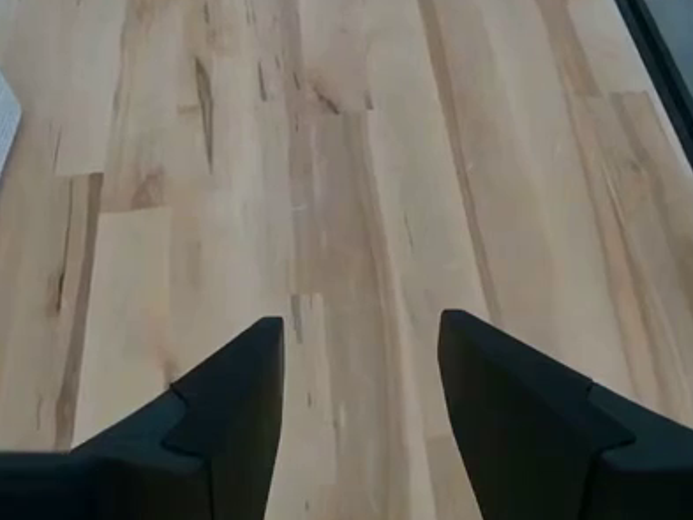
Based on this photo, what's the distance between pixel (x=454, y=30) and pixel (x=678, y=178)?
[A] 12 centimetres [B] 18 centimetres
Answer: B
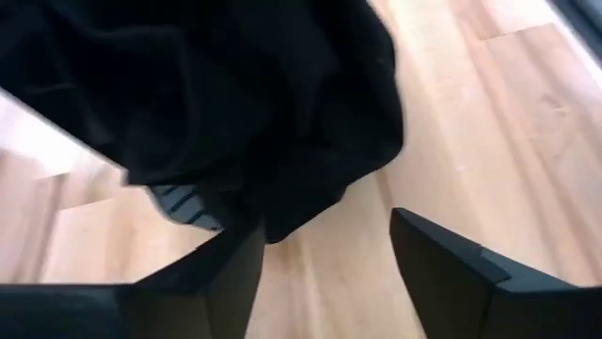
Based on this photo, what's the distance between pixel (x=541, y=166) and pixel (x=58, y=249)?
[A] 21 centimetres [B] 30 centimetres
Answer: B
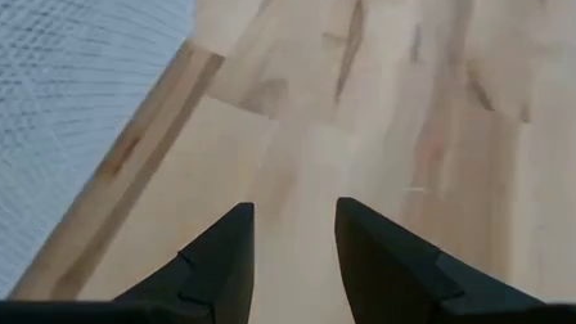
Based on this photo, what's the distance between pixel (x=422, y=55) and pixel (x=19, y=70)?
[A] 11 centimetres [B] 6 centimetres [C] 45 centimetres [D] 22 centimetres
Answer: D
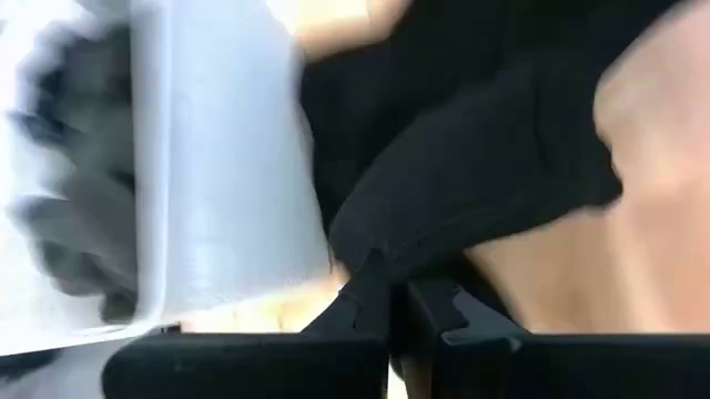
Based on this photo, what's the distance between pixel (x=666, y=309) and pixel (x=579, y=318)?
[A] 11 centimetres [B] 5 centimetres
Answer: B
